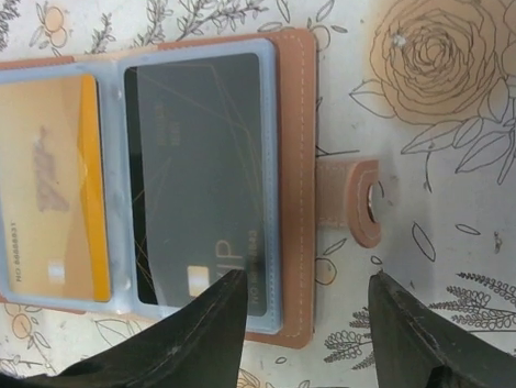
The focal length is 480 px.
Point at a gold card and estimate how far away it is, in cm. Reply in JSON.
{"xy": [44, 110], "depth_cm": 18.2}
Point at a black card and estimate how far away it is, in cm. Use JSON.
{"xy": [193, 97], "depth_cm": 15.9}
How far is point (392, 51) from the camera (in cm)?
14.5
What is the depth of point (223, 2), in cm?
16.4
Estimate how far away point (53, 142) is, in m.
0.18
